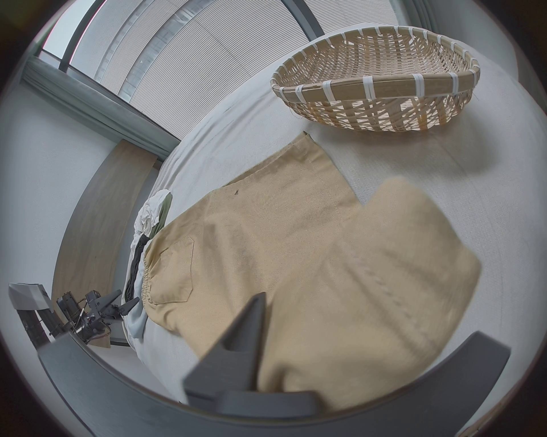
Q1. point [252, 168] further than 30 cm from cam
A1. no

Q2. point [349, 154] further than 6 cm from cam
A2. yes

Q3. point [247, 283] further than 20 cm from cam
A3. no

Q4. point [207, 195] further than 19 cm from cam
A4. yes

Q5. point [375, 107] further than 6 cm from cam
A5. yes

